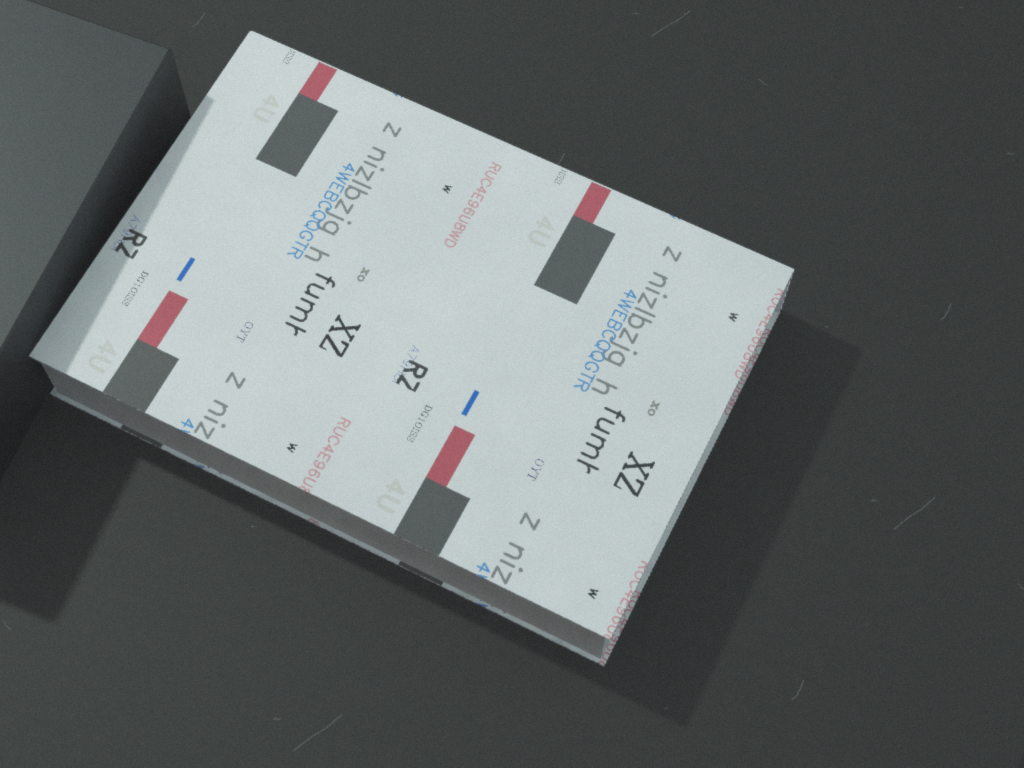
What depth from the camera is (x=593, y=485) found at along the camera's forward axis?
588 mm

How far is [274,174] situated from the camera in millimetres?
635

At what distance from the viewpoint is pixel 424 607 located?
60.5 centimetres

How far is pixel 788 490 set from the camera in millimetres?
623

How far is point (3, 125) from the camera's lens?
2.029 ft

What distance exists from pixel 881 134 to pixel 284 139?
224mm

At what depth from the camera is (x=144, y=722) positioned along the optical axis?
58.8 centimetres

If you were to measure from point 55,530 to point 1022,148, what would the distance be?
38.0 centimetres

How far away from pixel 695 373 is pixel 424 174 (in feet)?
0.393

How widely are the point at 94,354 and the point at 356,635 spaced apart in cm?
12.9

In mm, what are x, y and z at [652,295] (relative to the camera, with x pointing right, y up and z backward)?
(48, 30, -617)

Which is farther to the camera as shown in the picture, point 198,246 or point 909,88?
point 909,88

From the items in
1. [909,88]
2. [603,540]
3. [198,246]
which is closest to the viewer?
[603,540]

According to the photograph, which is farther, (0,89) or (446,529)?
(0,89)

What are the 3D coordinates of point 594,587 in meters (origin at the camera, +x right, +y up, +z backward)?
(0.026, -0.065, -0.574)

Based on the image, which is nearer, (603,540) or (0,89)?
(603,540)

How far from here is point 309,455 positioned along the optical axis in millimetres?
592

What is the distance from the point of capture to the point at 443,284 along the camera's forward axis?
61.8cm

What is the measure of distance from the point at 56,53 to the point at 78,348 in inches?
4.22

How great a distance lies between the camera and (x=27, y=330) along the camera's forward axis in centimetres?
59.8

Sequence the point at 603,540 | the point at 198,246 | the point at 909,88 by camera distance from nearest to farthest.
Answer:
the point at 603,540
the point at 198,246
the point at 909,88

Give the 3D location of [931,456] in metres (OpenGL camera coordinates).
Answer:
(0.146, -0.025, -0.629)

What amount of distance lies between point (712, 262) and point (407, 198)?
10.9cm
